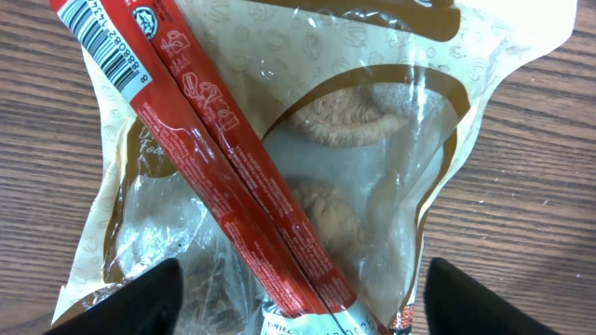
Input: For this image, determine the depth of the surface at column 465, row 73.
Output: approx. 3.3 in
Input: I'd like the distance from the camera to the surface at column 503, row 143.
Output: approx. 4.8 in
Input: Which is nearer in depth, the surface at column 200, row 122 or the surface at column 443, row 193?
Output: the surface at column 200, row 122
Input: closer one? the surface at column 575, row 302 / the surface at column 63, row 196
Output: the surface at column 63, row 196
